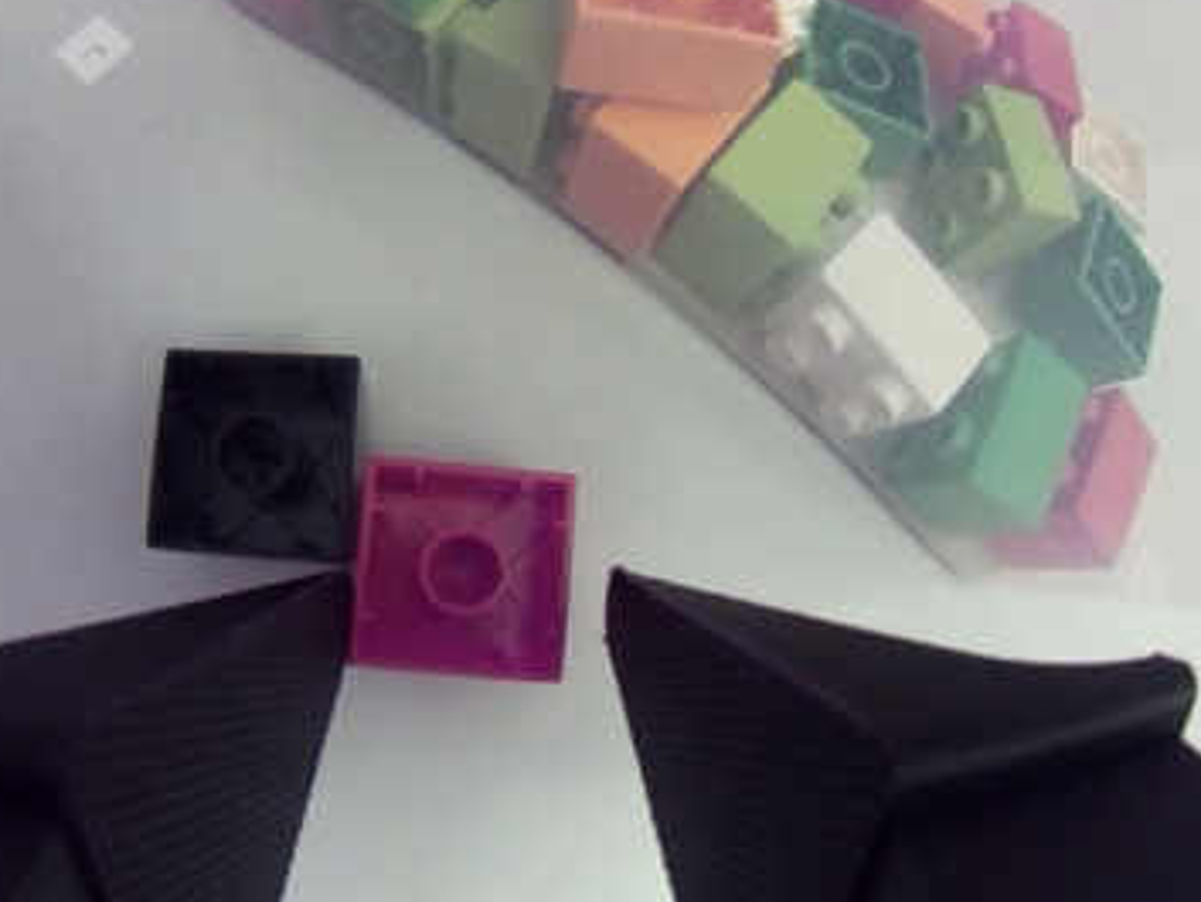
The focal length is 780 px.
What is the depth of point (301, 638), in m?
0.087
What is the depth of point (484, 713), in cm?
12.7
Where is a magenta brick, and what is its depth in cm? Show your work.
Pixel: (464, 546)
Edge pixels: (359, 560), (566, 579)
Size in the image = sqrt((566 - 359)**2 + (579 - 560)**2) = 208 px
Actual size ~ 3.2 cm
Distance from the camera = focal length * actual size / size in the image = 780 * 3.2 / 208 = 12.0 cm
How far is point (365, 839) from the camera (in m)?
0.119
